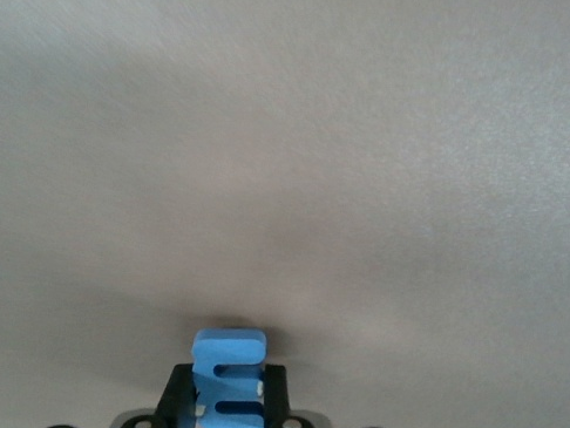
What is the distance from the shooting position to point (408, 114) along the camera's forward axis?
0.150 metres

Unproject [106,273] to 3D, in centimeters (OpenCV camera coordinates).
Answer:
(-6.5, 2.2, 15.9)

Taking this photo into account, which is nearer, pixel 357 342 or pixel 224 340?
pixel 224 340

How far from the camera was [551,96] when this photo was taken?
14.9 centimetres

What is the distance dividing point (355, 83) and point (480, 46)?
3.9 cm

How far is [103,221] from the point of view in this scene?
0.156m

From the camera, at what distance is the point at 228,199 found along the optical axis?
15.5 centimetres

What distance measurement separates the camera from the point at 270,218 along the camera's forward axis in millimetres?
156

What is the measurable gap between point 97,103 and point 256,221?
6.6 cm

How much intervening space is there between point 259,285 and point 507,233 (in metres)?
0.086

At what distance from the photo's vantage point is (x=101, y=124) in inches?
5.91

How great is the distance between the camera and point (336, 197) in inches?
6.09

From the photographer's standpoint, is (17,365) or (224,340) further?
(17,365)

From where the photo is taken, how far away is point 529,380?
6.58 inches

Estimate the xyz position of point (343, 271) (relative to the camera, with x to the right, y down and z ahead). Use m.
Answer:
(0.020, 0.020, 0.159)

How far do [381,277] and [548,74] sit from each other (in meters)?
0.082

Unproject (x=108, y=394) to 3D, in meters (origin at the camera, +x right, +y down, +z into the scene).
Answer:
(-0.068, 0.070, 0.168)

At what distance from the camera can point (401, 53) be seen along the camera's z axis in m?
0.147

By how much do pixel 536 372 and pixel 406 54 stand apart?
12.1cm

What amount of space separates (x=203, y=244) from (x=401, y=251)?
6.8cm
